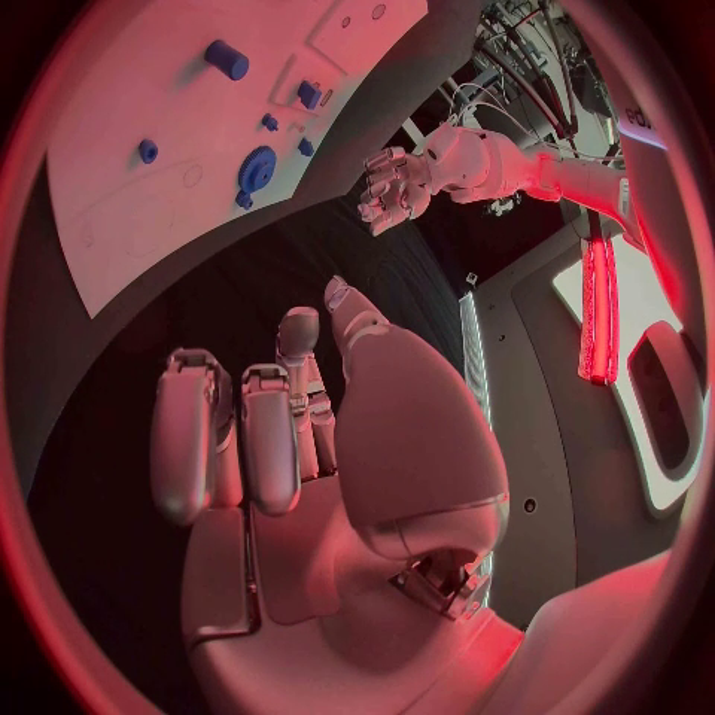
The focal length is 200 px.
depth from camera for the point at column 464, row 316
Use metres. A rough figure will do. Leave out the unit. 2.4
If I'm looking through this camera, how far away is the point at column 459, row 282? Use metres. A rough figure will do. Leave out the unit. 2.5
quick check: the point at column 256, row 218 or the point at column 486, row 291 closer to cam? point at column 256, row 218
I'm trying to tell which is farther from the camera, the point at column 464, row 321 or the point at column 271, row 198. point at column 464, row 321
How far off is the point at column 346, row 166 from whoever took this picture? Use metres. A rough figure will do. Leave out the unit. 0.5
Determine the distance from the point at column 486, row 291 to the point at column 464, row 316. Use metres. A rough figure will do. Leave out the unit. 0.5
